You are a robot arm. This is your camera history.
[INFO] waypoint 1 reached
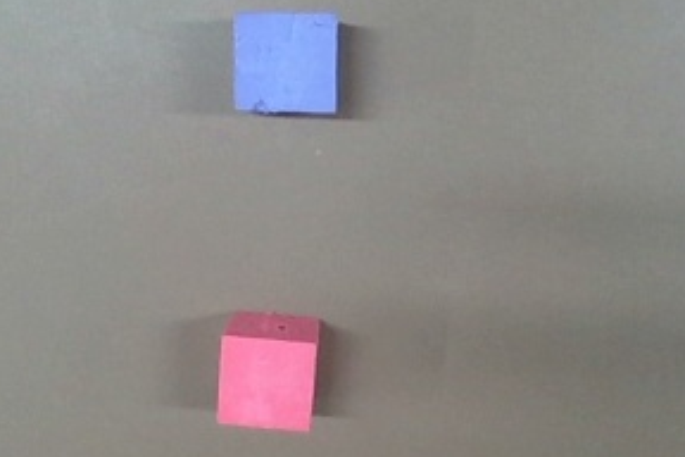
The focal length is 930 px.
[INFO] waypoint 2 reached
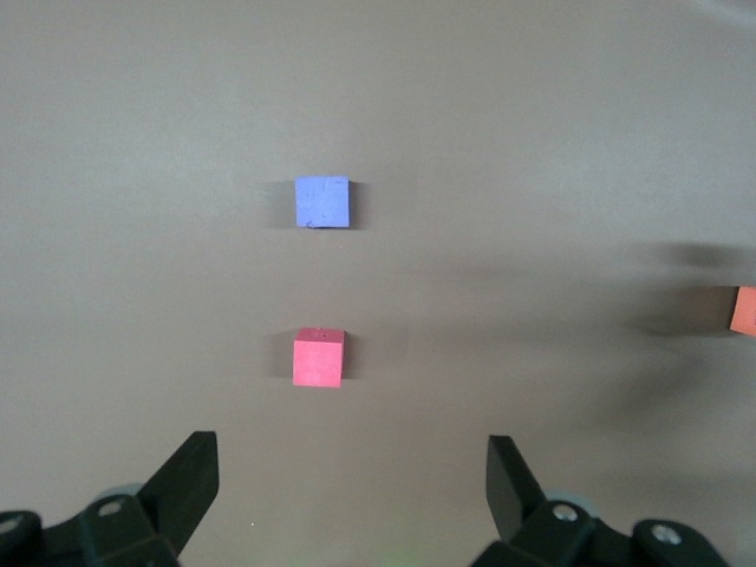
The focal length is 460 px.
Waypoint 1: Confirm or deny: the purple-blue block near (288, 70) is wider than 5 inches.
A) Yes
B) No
B)

